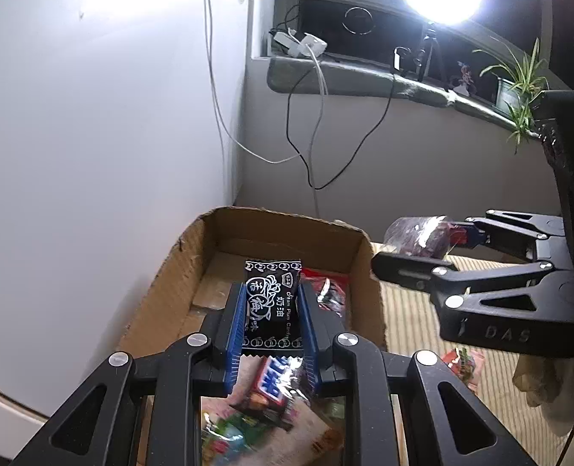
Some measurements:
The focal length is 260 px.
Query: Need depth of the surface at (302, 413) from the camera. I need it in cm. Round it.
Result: Approximately 14 cm.
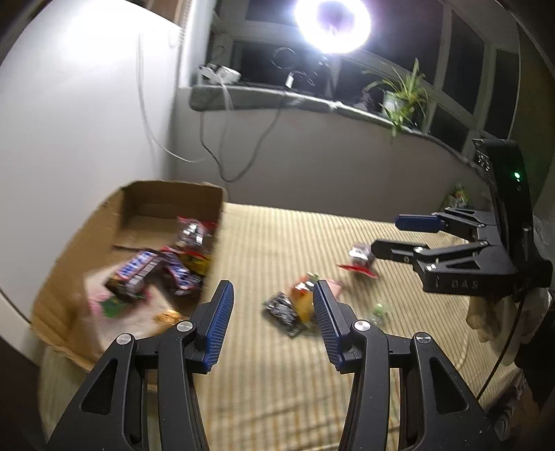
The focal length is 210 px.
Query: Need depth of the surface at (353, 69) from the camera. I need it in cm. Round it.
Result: Approximately 101 cm.
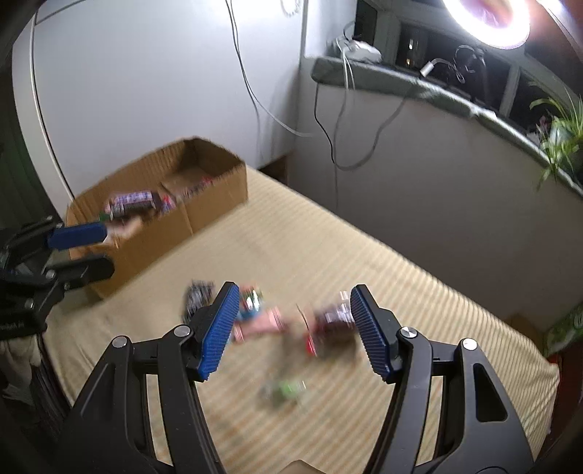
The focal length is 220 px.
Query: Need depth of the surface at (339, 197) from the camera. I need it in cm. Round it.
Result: Approximately 69 cm.
